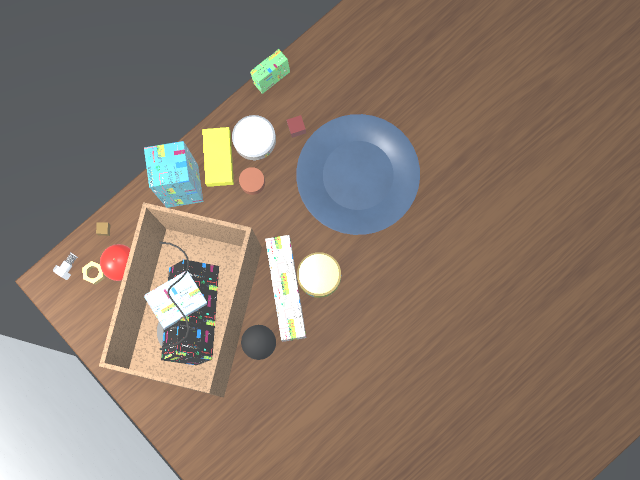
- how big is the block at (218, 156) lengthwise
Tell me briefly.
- Probably 0.11 m.
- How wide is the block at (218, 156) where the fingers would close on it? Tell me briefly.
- That'd be about 0.05 m.
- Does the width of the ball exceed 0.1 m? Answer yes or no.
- no
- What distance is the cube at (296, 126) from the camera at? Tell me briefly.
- 2.30 m or so.
